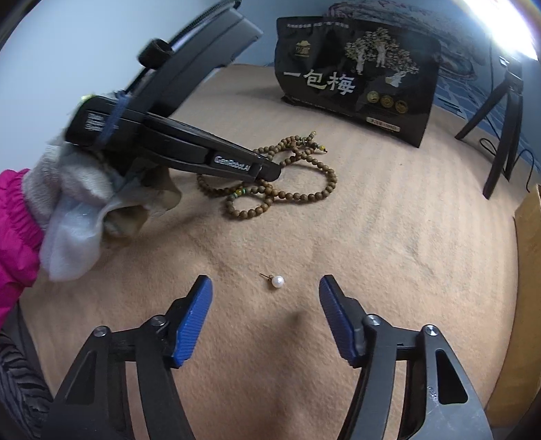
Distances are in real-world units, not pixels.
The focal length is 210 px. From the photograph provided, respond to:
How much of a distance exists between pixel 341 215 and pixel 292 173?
0.215ft

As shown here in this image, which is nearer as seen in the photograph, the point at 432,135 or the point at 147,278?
the point at 147,278

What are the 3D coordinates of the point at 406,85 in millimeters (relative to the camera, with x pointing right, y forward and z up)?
(161, 175, 159)

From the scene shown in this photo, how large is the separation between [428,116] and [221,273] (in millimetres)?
279

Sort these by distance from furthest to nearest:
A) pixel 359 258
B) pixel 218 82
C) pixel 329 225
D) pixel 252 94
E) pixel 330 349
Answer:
pixel 218 82 > pixel 252 94 > pixel 329 225 > pixel 359 258 > pixel 330 349

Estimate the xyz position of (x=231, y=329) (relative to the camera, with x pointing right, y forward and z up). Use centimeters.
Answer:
(-2.6, 12.8, -7.4)

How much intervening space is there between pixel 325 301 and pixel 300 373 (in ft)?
0.172

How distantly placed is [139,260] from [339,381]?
0.625 ft

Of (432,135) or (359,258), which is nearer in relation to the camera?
(359,258)

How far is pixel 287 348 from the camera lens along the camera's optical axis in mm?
116

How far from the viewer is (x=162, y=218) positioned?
19.3 cm

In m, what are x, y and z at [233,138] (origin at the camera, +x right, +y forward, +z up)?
(-0.047, 0.257, 0.105)

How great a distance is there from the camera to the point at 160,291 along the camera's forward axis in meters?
0.149

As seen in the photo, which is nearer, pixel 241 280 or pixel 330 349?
pixel 330 349

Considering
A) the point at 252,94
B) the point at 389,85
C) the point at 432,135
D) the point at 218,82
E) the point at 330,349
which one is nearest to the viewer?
the point at 330,349

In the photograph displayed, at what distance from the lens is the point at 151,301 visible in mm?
145

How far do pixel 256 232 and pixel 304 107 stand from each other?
22.8 cm

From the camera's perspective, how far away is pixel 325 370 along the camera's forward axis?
104 mm

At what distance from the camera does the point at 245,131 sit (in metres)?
0.264

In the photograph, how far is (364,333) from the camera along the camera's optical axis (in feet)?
0.221

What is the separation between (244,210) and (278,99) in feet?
0.800

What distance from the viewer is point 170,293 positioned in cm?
14.7

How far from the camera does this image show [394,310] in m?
0.118
